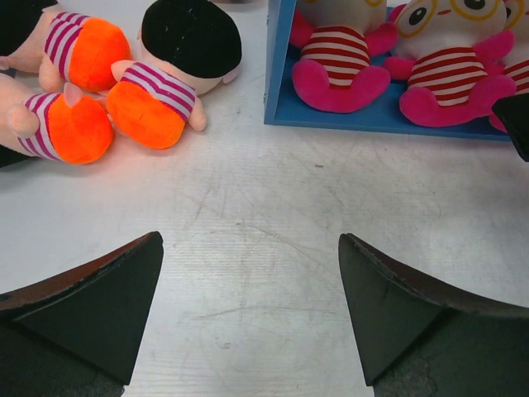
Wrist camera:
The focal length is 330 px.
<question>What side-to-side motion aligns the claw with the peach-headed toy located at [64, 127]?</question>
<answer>Left: 19.0 cm.</answer>
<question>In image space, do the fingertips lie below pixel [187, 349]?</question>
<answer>No.</answer>
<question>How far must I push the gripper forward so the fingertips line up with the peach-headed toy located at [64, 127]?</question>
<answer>17.0 cm.</answer>
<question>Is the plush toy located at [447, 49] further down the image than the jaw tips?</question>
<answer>No.</answer>
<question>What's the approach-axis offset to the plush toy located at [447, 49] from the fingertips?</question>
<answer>28.3 cm.</answer>
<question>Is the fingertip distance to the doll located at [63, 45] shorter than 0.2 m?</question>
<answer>No.</answer>
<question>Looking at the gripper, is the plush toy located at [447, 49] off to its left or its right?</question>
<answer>Right.</answer>
